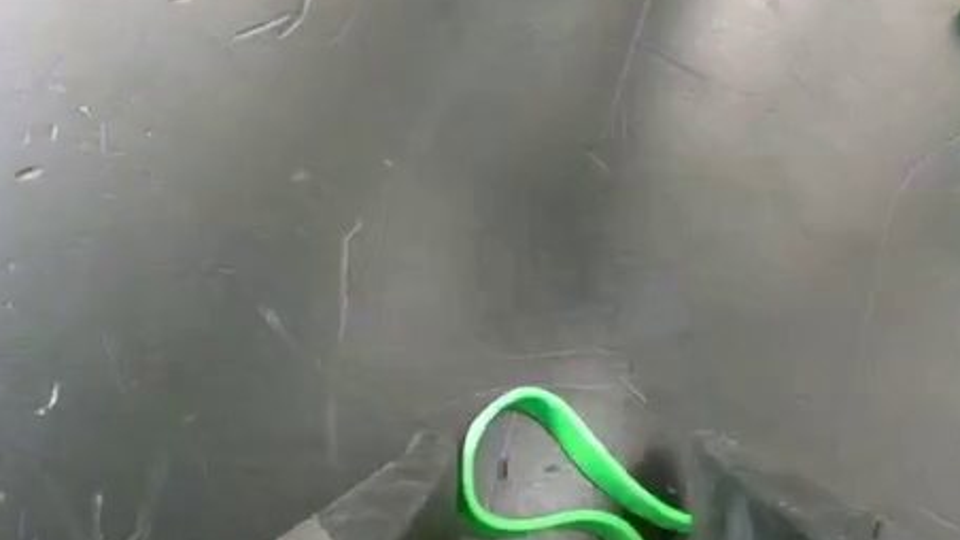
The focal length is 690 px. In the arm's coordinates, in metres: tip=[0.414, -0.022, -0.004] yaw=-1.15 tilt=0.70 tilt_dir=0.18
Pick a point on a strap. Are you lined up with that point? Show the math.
Strap: at (529, 400)
Where the gripper would land if lowered vertically: (577, 460)
Offset right in the picture ≈ -0.008 m
Offset up in the picture ≈ 0.009 m
Picture right, in the arm's axes = (cos(yaw), sin(yaw)) = (cos(-1.15), sin(-1.15)) = (0.408, -0.913)
Picture up, in the arm's axes = (-sin(yaw), cos(yaw)) = (0.913, 0.408)
Move = offset right * picture right + offset up * picture up = -0.008 * (0.408, -0.913) + 0.009 * (0.913, 0.408) = (0.005, 0.011) m
Target = tip + move = (0.414, -0.022) + (0.005, 0.011) = (0.419, -0.011) m
Length of the move = sqrt(0.005^2 + 0.011^2) = 0.012 m
Lined up (within 0.02 m)? 0.012 < 0.02, so yes
